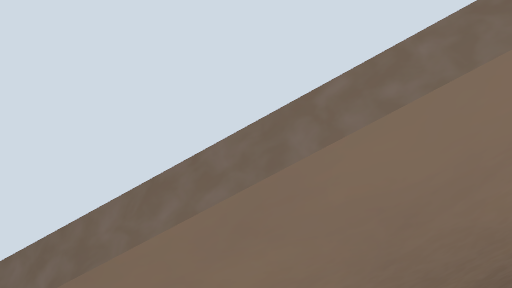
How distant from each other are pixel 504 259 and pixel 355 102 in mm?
895

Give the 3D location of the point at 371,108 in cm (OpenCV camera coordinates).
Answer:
(15.0, -4.6, 54.3)

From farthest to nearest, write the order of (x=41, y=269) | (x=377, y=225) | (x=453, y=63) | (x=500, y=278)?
(x=500, y=278) → (x=377, y=225) → (x=41, y=269) → (x=453, y=63)

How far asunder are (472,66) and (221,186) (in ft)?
1.168

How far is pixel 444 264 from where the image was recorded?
40.67 inches

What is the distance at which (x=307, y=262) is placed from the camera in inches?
31.01

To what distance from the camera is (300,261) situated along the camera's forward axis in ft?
2.544

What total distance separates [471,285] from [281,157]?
101.1 cm

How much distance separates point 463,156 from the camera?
66.3 centimetres

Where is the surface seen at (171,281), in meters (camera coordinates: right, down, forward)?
(-0.139, 0.227, 0.687)

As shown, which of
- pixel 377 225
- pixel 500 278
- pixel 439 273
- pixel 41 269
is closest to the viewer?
pixel 41 269

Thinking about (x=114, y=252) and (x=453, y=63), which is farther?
(x=114, y=252)

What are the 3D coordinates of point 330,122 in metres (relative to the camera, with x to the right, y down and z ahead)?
(0.100, -0.029, 0.558)

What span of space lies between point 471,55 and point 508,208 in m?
0.509

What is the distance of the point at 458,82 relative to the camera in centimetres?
52.2

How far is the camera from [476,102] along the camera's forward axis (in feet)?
1.852

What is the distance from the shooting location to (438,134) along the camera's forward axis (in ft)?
1.953

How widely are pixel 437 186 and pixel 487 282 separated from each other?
30.74 inches

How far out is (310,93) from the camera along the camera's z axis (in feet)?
1.966

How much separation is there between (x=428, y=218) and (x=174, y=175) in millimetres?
496

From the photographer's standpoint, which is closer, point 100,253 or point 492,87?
point 492,87

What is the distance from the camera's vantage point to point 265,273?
770mm

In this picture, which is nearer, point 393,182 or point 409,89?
point 409,89
